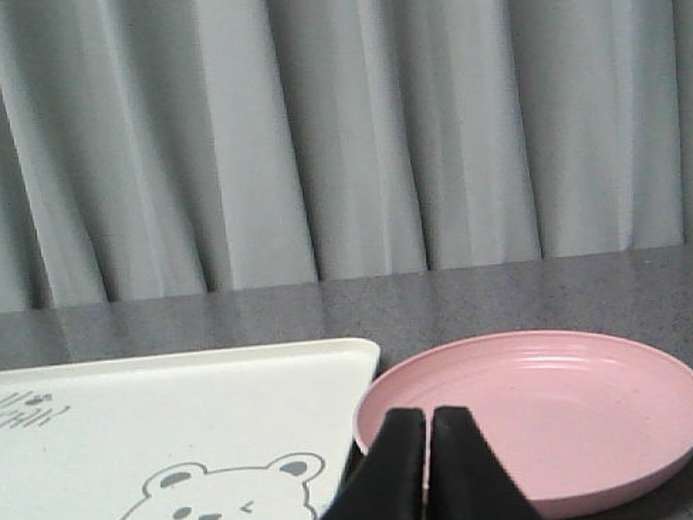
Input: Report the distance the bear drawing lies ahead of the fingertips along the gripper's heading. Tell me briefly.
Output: I'd say 0.200 m.
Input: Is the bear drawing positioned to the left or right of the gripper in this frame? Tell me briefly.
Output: I'd say left.
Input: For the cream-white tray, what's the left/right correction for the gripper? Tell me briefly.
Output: Best guess: 0.155 m left.
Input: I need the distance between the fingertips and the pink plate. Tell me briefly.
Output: About 0.313 m straight-line.
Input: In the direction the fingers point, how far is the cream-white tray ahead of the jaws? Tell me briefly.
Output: I'd say 0.253 m.
